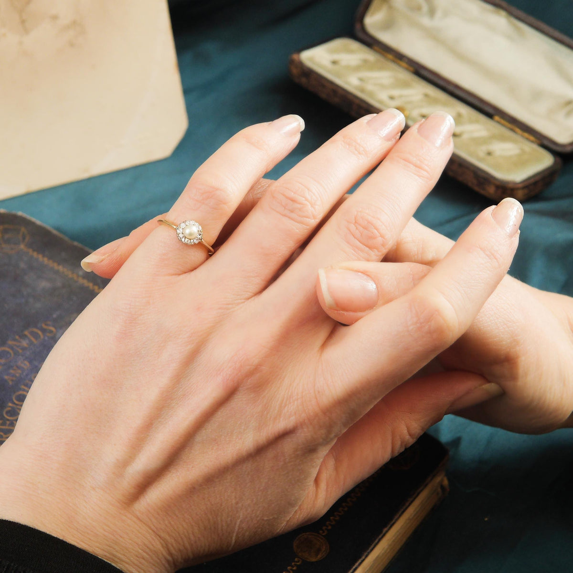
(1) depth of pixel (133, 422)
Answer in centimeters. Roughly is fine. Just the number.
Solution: 23
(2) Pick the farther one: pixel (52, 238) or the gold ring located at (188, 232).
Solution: pixel (52, 238)
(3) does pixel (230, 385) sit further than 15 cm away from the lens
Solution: Yes.
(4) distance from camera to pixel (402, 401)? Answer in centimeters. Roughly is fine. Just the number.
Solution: 25
